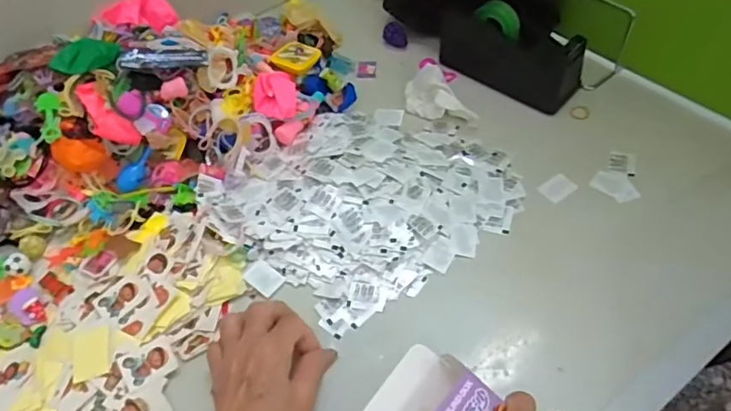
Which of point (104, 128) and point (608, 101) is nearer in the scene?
point (104, 128)

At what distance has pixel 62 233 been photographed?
514 mm

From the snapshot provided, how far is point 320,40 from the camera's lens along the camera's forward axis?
0.662 metres

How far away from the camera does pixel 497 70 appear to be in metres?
0.594

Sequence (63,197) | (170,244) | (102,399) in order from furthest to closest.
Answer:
(63,197) → (170,244) → (102,399)

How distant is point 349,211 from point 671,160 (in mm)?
311

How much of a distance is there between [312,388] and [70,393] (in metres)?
0.195

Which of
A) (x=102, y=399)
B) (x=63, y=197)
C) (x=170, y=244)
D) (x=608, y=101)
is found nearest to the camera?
(x=102, y=399)

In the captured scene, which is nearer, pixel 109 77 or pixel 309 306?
pixel 309 306

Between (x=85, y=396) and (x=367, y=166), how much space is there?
29.9cm

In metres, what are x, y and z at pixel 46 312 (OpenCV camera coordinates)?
(-0.273, 0.091, 0.460)

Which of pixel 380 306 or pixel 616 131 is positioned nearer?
pixel 380 306

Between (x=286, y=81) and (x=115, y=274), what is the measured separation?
24.2cm

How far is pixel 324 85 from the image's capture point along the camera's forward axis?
59.9 centimetres

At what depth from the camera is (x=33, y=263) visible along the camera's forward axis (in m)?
0.499

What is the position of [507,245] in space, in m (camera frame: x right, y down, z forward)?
(0.127, 0.036, 0.490)

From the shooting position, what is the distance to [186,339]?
44.3 cm

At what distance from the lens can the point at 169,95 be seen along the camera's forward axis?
525 mm

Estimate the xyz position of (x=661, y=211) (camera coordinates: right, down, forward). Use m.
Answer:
(0.269, 0.005, 0.497)

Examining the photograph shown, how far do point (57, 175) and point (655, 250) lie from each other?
554 millimetres

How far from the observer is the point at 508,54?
58.4 cm

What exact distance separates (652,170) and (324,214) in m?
0.313

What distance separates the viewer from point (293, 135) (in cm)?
55.3
